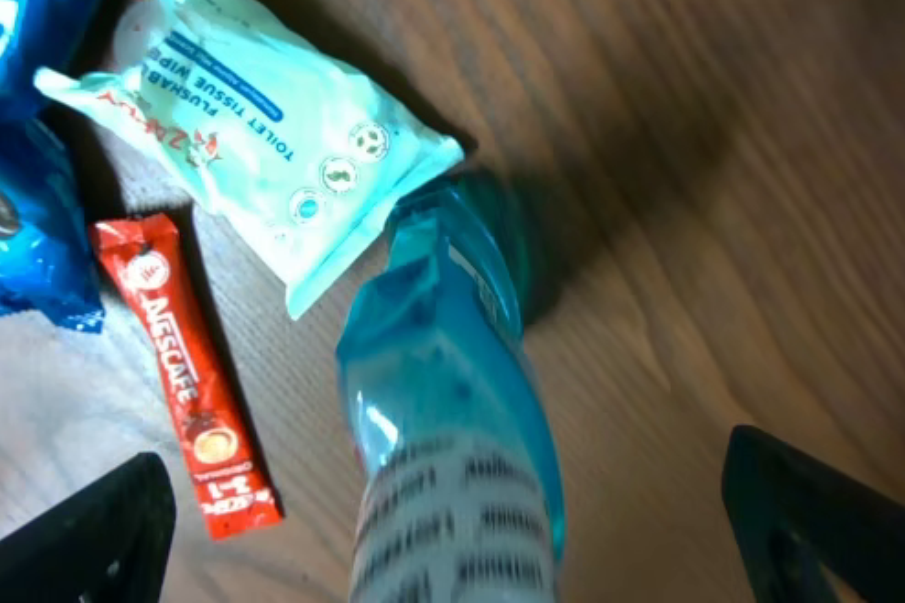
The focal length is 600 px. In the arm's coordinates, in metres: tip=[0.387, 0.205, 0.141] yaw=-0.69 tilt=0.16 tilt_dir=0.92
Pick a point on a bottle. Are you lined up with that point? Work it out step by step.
Bottle: pixel (462, 517)
Where the gripper would land: (429, 489)
Offset right in the picture ≈ 0.005 m
Offset up in the picture ≈ 0.003 m
Picture right, in the arm's axes = (cos(yaw), sin(yaw)) = (cos(-0.69), sin(-0.69)) = (0.771, -0.637)
Picture up, in the arm's axes = (-sin(yaw), cos(yaw)) = (0.637, 0.771)
Move = offset right × picture right + offset up × picture up = 0.005 × (0.771, -0.637) + 0.003 × (0.637, 0.771) = (0.006, -0.001) m
Target = tip + move = (0.387, 0.205) + (0.006, -0.001) = (0.393, 0.204) m
Distance to move = √(0.006² + (-0.001)²) = 0.006 m
Lined up (within 0.02 m)? 0.006 < 0.02, so yes
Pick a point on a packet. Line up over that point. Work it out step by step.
Packet: pixel (292, 145)
Where the gripper would land: (429, 489)
Offset right in the picture ≈ -0.050 m
Offset up in the picture ≈ 0.046 m
Picture right, in the arm's axes = (cos(yaw), sin(yaw)) = (cos(-0.69), sin(-0.69)) = (0.771, -0.637)
Picture up, in the arm's axes = (-sin(yaw), cos(yaw)) = (0.637, 0.771)
Move = offset right × picture right + offset up × picture up = -0.050 × (0.771, -0.637) + 0.046 × (0.637, 0.771) = (-0.009, 0.067) m
Target = tip + move = (0.387, 0.205) + (-0.009, 0.067) = (0.378, 0.272) m
Distance to move = √((-0.009)² + 0.067²) = 0.068 m
Lined up before the move (within 0.02 m)? 0.068 ≥ 0.02, so no
